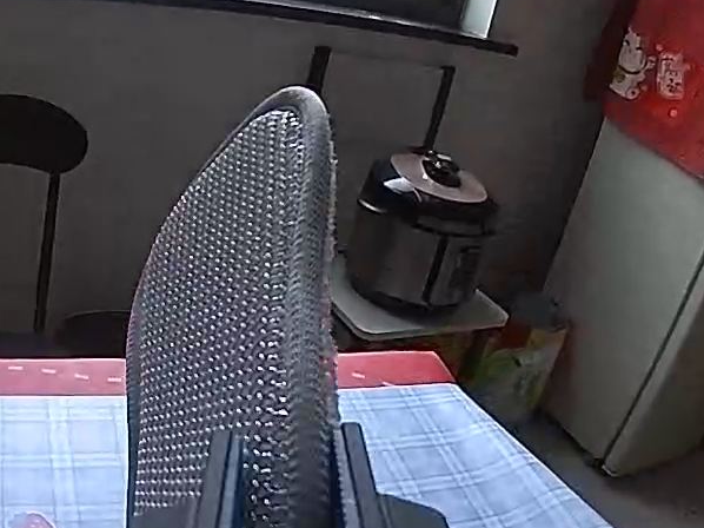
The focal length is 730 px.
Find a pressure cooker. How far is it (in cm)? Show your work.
Position in the image: (429, 217)
Opposite edges: (405, 309), (439, 152)
Apparent size = sqrt((439 - 405)^2 + (309 - 152)^2) = 161 px
Real size: about 31.2 cm
Distance = focal length * real size / apparent size = 730 * 31.2 / 161 = 141.5 cm
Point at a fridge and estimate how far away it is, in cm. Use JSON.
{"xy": [670, 270], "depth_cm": 154.8}
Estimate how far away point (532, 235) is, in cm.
200.1
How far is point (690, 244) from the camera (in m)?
1.49
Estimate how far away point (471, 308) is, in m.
1.49
